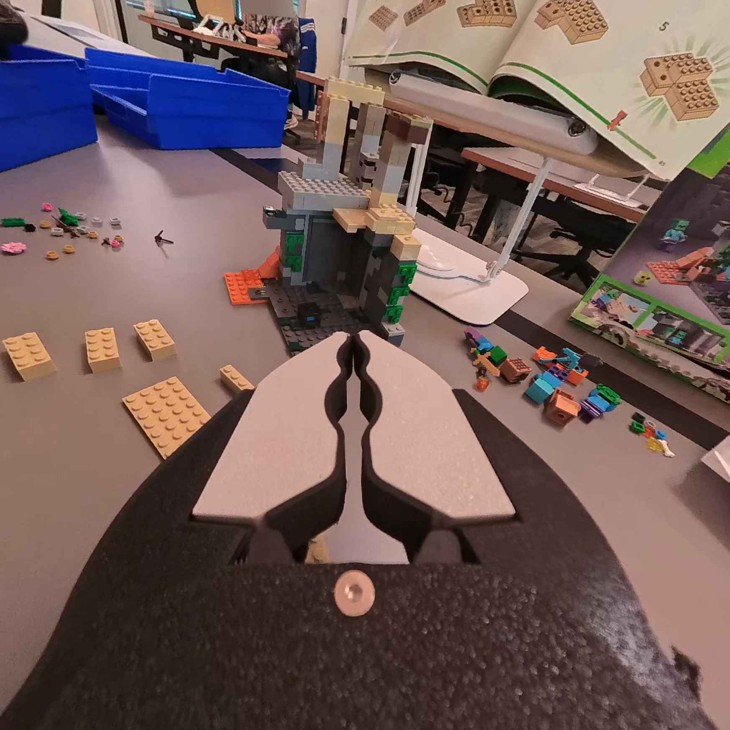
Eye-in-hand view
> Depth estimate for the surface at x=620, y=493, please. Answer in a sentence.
Its depth is about 0.232 m.
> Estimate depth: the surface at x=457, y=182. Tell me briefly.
1.882 m or so.
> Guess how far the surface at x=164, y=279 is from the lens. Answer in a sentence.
It's roughly 0.296 m from the lens.
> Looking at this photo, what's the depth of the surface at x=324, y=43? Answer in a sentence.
I'd say 4.264 m.
